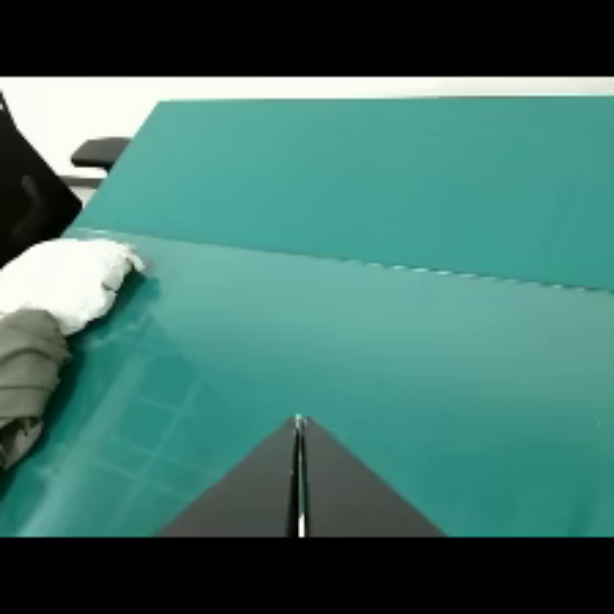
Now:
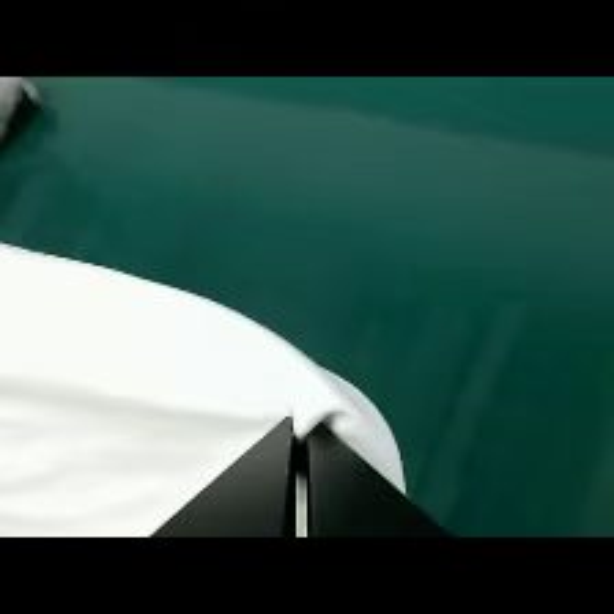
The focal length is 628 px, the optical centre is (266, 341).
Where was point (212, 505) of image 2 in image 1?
on the gripper
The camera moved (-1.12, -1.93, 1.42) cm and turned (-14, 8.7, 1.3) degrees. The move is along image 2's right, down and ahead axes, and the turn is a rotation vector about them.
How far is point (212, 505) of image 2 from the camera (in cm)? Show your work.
In image 1: it moves with the camera, so can't triangulate
Depth ≈ 11.5 cm
